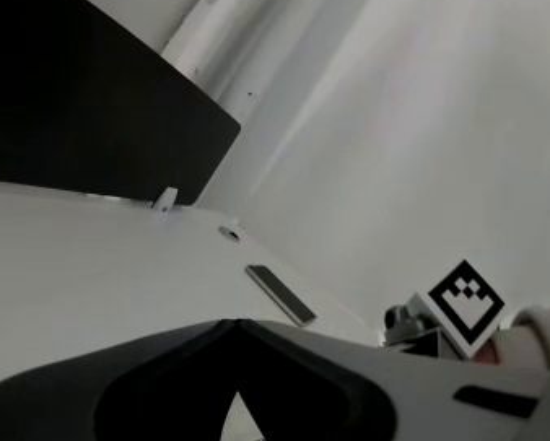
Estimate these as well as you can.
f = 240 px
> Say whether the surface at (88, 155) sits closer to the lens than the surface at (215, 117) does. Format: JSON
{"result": true}
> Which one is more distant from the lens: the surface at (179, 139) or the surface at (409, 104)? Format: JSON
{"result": "surface at (409, 104)"}
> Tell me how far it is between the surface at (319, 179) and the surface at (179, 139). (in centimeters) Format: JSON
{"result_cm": 50}
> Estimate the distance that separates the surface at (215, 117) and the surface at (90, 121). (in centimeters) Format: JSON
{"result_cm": 25}
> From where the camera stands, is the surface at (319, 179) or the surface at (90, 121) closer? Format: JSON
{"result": "surface at (90, 121)"}
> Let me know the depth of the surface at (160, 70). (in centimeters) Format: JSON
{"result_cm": 29}
